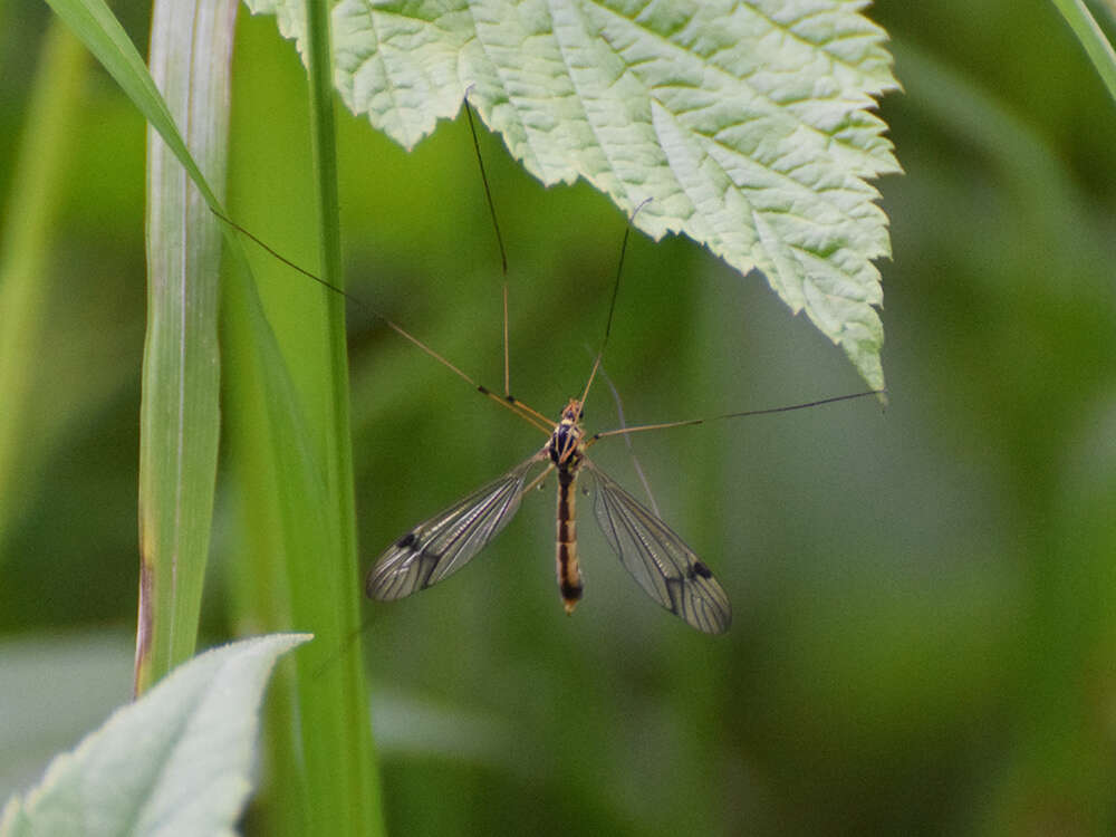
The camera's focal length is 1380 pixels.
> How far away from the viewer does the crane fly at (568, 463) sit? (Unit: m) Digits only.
0.10
